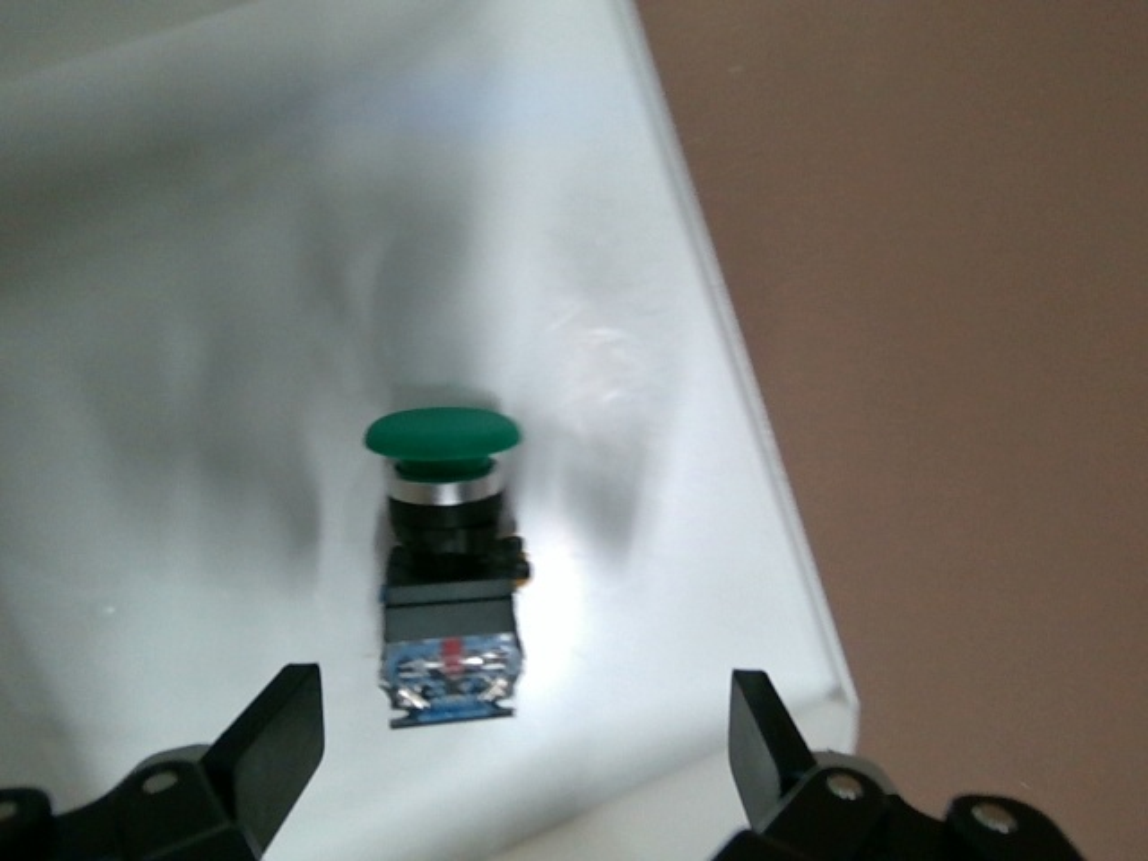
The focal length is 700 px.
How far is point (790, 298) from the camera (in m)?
0.26
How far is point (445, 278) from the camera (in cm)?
20.9
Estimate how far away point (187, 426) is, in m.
0.20
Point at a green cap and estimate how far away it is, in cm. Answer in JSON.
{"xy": [436, 443], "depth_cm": 19.3}
